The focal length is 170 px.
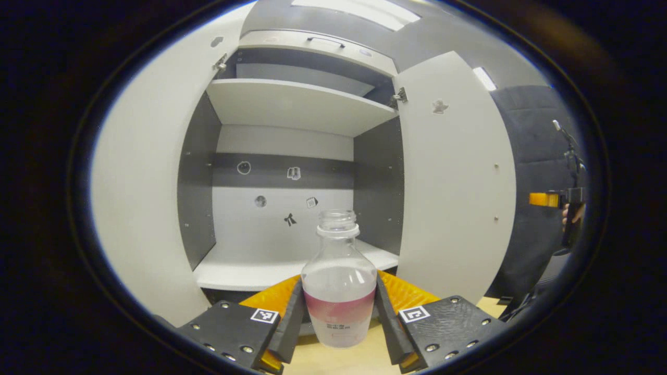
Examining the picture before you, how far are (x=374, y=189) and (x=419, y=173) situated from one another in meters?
0.177

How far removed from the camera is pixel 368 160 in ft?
1.727

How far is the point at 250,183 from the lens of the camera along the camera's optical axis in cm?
46.3

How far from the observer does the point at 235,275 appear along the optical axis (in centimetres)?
25.2

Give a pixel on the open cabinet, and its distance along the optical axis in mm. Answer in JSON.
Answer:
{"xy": [292, 208], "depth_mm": 519}

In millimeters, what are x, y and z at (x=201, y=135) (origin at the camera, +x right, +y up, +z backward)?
(-298, 142, -270)

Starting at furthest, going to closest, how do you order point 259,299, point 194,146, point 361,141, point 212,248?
point 361,141 → point 212,248 → point 194,146 → point 259,299

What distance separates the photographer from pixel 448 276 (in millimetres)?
227

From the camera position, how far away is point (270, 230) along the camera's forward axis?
49.0cm

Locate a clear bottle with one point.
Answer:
(338, 289)

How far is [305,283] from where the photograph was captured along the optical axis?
10.7 centimetres

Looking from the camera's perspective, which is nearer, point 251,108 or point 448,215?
point 448,215

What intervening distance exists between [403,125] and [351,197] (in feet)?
1.114

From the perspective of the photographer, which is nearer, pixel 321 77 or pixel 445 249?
pixel 445 249

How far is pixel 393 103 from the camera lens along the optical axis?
1.300ft

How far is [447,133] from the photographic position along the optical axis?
258 mm

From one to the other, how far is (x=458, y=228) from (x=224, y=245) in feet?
1.969

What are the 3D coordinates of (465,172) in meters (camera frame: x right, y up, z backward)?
(0.239, 0.038, -0.229)

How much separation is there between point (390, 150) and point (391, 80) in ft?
0.880
